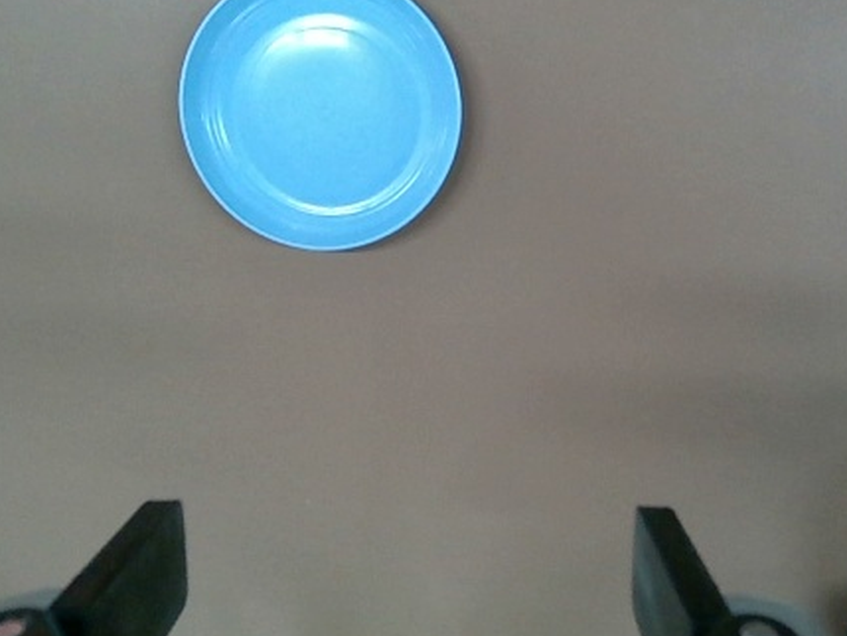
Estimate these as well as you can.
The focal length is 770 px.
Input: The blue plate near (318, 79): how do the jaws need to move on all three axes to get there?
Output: 9.1 centimetres to the left / 13.3 centimetres up / 40.2 centimetres forward
